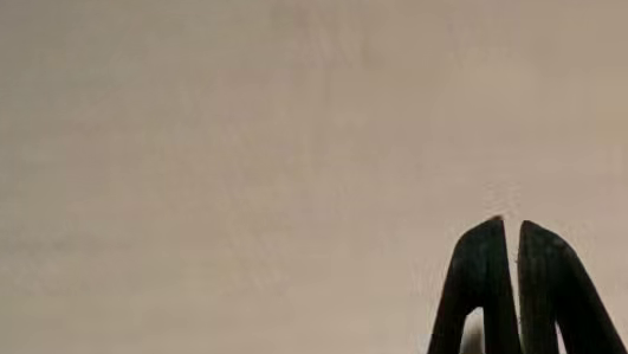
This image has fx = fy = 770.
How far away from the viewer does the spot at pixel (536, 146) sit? It's about 27.5 centimeters away.
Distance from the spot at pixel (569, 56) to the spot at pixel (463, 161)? Straight line: 6.1 centimeters.
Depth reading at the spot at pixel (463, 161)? Roughly 27.7 centimeters from the viewpoint.
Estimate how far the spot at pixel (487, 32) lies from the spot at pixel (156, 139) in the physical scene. Close to 13.2 centimeters.
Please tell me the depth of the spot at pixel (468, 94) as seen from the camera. Roughly 29.0 centimeters from the viewpoint.
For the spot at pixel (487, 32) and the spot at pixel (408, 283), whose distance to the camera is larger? The spot at pixel (487, 32) sits farther back.
